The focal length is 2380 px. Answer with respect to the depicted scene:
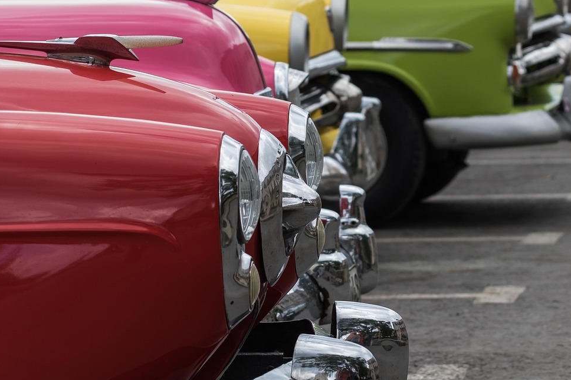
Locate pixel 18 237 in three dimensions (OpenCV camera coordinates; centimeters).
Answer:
(-48, 8, 429)

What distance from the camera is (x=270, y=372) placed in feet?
14.9

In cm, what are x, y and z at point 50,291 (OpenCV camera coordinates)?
(-43, 18, 432)

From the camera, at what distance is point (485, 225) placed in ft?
43.7

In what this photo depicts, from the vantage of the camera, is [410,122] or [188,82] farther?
[410,122]

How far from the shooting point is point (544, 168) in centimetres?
1703

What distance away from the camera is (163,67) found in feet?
23.0

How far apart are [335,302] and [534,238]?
6924 mm

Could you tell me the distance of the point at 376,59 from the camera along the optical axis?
12935 mm

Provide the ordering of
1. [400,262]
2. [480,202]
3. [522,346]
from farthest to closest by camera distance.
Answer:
[480,202] → [400,262] → [522,346]

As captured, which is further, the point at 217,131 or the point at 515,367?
the point at 515,367

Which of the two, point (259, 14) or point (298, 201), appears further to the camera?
point (259, 14)

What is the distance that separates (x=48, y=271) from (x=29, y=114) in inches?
16.7

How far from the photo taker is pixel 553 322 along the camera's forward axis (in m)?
9.22

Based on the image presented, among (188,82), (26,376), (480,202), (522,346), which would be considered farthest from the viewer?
(480,202)

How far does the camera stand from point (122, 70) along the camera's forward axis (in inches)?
214

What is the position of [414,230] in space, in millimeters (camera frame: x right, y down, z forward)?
(714, 225, 13185)

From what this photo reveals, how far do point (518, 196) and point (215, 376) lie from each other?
10.2 m

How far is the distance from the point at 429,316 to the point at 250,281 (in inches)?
196

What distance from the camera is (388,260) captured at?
11743 mm

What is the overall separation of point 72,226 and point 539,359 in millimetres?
4209

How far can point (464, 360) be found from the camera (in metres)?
8.32

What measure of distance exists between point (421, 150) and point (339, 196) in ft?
16.2
